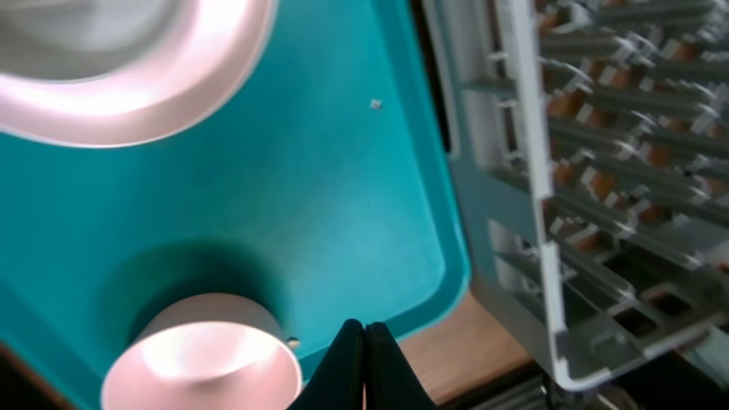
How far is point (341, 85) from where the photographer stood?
232 mm

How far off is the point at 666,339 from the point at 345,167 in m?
0.259

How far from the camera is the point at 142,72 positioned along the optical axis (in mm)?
196

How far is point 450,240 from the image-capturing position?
0.290 m

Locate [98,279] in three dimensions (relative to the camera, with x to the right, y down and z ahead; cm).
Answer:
(-17.6, 4.8, 24.1)

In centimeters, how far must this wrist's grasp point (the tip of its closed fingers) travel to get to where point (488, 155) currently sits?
15.1

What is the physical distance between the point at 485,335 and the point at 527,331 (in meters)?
0.110

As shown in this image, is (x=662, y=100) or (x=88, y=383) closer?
(x=662, y=100)

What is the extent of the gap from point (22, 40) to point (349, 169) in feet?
0.597

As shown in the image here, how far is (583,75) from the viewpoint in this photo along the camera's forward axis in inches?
9.54

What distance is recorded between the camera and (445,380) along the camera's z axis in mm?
374

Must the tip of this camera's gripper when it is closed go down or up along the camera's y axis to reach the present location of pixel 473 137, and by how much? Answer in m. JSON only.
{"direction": "up", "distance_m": 0.073}

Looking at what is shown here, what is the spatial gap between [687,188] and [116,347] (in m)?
0.396

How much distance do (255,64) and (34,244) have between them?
174 millimetres

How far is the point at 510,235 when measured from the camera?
0.227 metres

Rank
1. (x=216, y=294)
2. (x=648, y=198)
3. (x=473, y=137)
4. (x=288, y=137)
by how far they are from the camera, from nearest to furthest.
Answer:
1. (x=473, y=137)
2. (x=288, y=137)
3. (x=216, y=294)
4. (x=648, y=198)

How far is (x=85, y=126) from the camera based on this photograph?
0.192 metres

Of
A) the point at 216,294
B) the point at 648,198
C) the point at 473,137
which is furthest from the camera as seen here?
the point at 648,198

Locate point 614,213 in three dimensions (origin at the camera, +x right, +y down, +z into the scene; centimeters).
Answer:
(15.0, 0.5, 22.1)

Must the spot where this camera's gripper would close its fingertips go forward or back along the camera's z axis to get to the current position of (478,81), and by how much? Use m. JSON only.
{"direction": "forward", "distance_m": 0.093}

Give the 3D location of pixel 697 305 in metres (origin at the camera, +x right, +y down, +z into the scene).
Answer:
(0.249, 0.075, 0.274)

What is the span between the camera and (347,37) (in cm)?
22.2

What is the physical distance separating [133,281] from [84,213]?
0.054m

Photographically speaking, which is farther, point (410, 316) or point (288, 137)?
point (410, 316)

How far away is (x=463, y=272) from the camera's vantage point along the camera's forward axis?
0.300 m

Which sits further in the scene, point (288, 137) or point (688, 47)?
point (688, 47)

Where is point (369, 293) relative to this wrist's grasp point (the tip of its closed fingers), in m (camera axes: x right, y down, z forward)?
(0.004, 0.037, 0.206)
